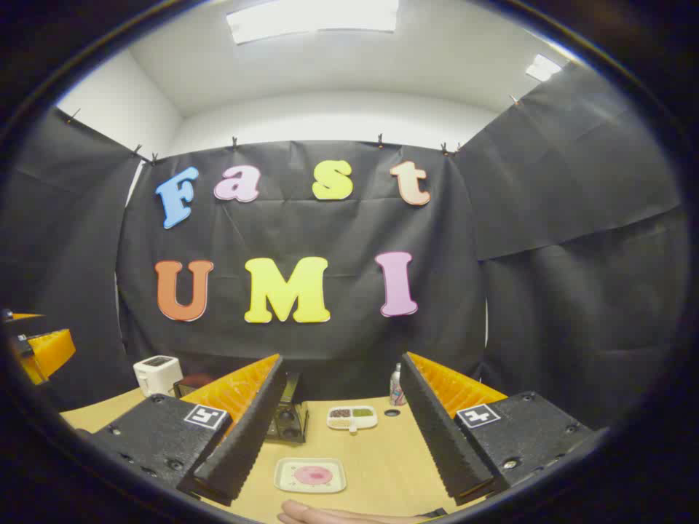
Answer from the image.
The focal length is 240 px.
Query: Who's farther from the camera here, point (357, 126) or point (204, 308)? Format: JSON
Result: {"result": "point (357, 126)"}
Query: Is it the case that point (353, 304) lies farther from the camera than point (294, 125)? Format: JSON
Result: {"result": false}
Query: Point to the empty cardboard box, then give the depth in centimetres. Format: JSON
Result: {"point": null, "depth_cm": null}
Query: What depth would a depth sensor at the camera report for the divided white dish located at (352, 417)? Answer in centimetres. Format: JSON
Result: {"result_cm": 60.0}
Query: Locate a white toaster and estimate the distance from the camera (centimetres). Format: JSON
Result: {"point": [157, 373], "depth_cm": 53.0}
